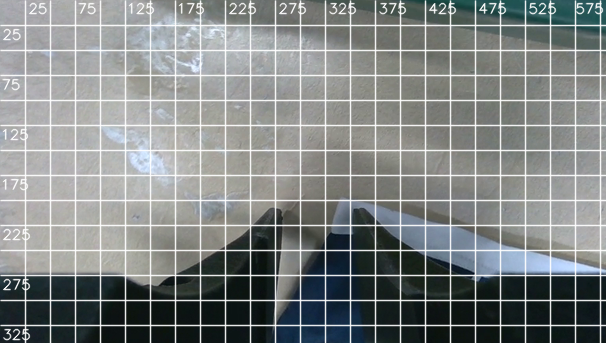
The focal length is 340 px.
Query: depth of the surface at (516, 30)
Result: 13 centimetres
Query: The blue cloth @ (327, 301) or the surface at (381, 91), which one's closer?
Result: the surface at (381, 91)
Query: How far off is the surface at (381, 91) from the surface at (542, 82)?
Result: 6 centimetres
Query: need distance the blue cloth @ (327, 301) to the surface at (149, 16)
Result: 15 centimetres
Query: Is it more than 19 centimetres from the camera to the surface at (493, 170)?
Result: no
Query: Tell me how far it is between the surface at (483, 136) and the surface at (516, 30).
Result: 4 centimetres
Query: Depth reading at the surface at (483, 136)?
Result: 14 centimetres
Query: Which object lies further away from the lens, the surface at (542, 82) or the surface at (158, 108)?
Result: the surface at (158, 108)
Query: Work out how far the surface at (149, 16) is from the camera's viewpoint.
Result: 14 centimetres
